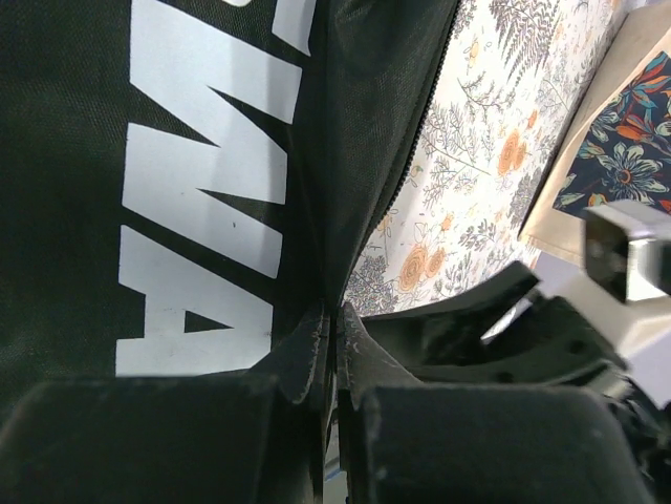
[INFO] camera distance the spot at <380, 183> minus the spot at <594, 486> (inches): 4.6
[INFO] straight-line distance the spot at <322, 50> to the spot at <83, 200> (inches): 3.8
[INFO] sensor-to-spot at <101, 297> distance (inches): 5.6
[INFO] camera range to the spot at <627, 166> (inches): 19.5
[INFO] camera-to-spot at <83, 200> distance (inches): 5.0
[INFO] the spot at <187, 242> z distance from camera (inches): 6.1
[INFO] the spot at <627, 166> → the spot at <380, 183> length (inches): 19.6
